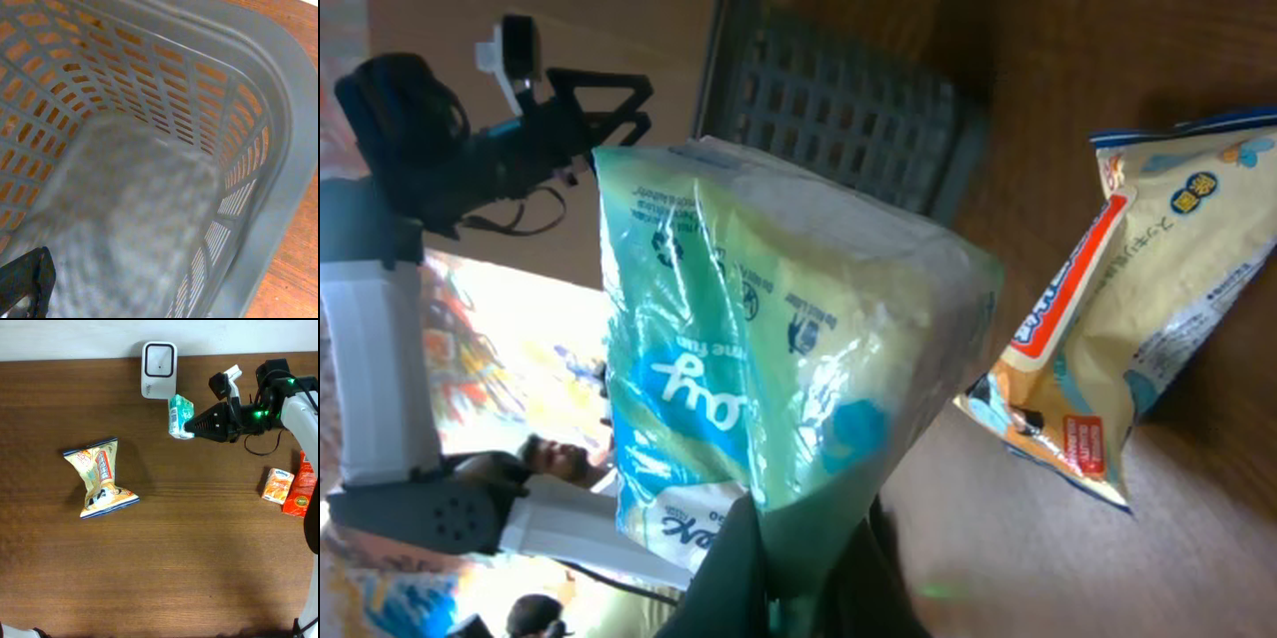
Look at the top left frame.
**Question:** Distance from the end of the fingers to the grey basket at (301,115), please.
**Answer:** 9.1 cm

